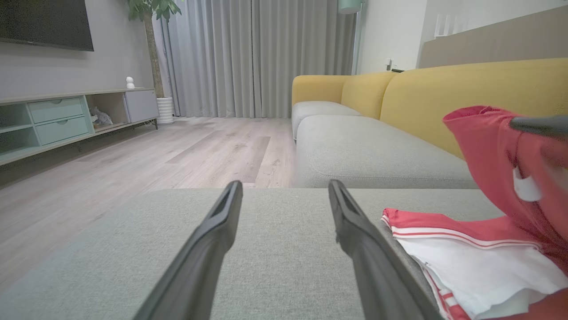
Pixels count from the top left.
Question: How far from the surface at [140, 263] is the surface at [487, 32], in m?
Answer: roughly 1.625 m

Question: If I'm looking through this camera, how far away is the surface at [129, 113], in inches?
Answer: roughly 87.3 in

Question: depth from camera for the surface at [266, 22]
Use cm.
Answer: roughly 319.8 cm

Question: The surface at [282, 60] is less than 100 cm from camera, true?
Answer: no

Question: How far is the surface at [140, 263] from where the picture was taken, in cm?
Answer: roughly 25.4 cm

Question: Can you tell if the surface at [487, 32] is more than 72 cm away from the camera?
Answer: yes

